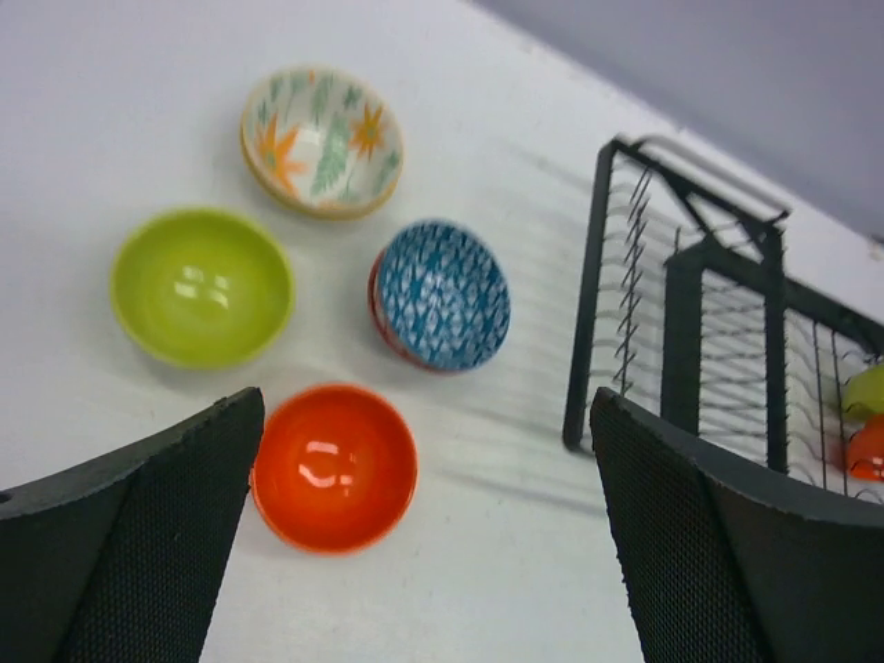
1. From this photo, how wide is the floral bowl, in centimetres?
12.1 cm
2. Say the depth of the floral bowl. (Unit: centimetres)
44.8 cm
